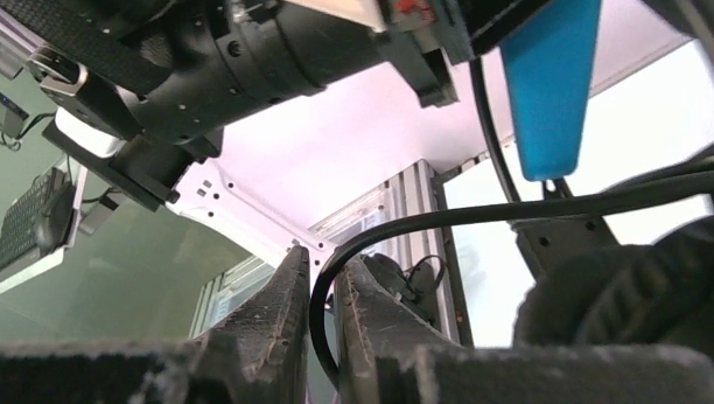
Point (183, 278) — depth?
The distance between the lens and point (183, 278) is 145.2 cm.
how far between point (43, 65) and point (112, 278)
The estimated distance from point (112, 278) to point (43, 65) is 137.1 cm.
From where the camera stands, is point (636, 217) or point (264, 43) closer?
Between point (636, 217) and point (264, 43), the one that comes first in depth is point (264, 43).
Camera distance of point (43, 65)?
Along the camera's viewing axis, point (43, 65) is 21.3 cm out.
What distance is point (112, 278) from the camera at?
Along the camera's viewing axis, point (112, 278) is 142.4 cm out.
